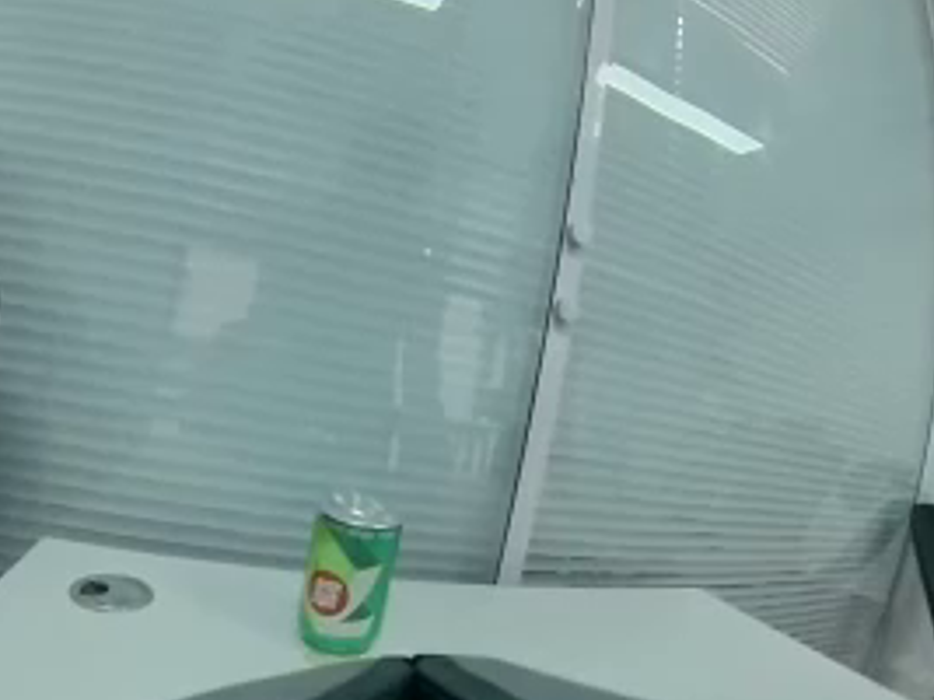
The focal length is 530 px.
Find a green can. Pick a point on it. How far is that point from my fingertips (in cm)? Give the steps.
Where the fingertips would meet: at (451, 653), depth ≈ 11.0 cm
Green can: at (358, 544), depth ≈ 36.0 cm
Ahead = object depth − fingertip depth = 36.0 − 11.0 = 25.0 cm
Right of the fingertips ≈ -4.8 cm
Down from the fingertips ≈ 4.0 cm
Distance = √(ahead² + right² + down²) = √(25.0² + (-4.8)² + 4.0²) = 25.8 cm
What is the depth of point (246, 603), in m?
0.425
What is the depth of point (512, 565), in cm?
63.3
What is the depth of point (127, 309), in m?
0.501
